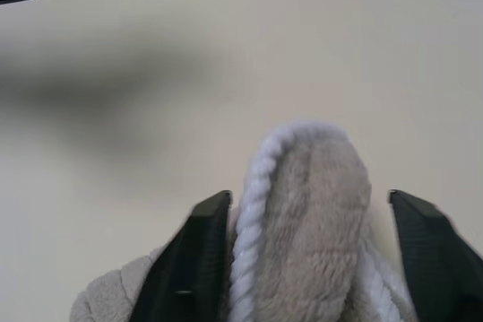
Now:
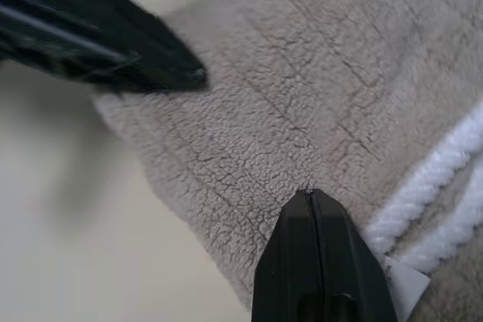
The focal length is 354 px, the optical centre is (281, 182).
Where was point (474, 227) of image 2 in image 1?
out of view
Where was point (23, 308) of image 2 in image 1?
out of view
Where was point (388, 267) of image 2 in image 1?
out of view
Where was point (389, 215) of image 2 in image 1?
out of view
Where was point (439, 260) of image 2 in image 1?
out of view
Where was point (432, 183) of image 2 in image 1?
out of view
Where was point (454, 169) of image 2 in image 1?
out of view
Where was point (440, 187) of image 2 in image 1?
out of view
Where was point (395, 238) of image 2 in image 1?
out of view
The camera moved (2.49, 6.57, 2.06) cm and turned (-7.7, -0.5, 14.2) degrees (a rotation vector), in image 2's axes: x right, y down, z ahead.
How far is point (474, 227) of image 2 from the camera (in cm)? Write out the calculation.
Match in image 1: out of view, so can't triangulate
Estimated depth ≈ 13.1 cm
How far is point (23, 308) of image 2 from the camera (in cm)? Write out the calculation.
Match in image 1: out of view, so can't triangulate
Estimated depth ≈ 16.1 cm
